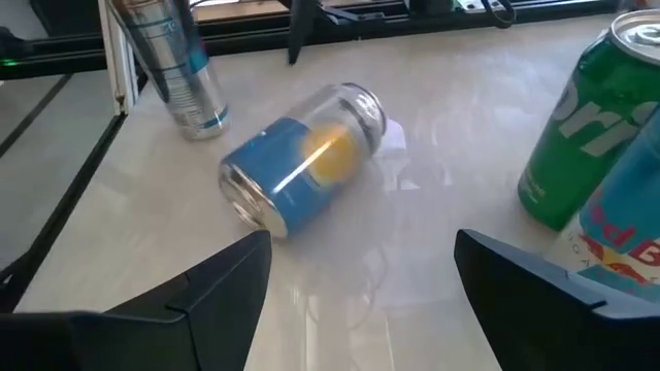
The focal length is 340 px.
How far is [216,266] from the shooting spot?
0.08m

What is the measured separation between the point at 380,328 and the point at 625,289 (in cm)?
12.0

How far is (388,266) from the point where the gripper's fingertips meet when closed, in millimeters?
121

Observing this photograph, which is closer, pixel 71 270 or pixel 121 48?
pixel 71 270

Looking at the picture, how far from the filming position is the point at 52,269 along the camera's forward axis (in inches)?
9.60

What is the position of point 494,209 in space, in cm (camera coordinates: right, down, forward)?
(11.7, 1.7, 24.5)

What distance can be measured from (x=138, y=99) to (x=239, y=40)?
0.480 feet

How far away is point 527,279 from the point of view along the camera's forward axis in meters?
0.07

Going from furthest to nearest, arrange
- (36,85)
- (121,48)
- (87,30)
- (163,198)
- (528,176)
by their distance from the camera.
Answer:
(87,30), (36,85), (121,48), (163,198), (528,176)

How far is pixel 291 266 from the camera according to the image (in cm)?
22.9

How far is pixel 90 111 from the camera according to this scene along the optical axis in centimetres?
38.0

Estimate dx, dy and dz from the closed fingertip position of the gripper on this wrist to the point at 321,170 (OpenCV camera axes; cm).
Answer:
(-2.0, -2.9, 10.8)

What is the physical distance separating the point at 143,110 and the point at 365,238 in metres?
0.30

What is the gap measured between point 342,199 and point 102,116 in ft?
0.99

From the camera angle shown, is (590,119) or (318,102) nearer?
(590,119)

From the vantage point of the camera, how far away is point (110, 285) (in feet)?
0.76

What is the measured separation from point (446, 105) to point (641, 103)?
192 mm

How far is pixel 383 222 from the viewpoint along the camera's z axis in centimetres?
24.7

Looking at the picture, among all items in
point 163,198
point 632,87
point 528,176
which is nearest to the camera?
point 632,87

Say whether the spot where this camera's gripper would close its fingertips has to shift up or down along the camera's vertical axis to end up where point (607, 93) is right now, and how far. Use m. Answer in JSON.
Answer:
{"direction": "up", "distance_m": 0.062}

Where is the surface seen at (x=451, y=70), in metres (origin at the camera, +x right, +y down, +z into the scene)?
(0.130, -0.130, 0.373)

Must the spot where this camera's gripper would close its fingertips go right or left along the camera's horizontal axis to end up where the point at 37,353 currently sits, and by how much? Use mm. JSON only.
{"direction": "left", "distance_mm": 43}

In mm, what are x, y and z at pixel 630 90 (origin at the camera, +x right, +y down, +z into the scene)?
(132, -43, 148)

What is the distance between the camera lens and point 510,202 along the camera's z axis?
24.8 cm

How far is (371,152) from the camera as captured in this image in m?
0.25

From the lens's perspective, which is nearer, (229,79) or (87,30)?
(229,79)

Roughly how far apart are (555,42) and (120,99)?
50.8cm
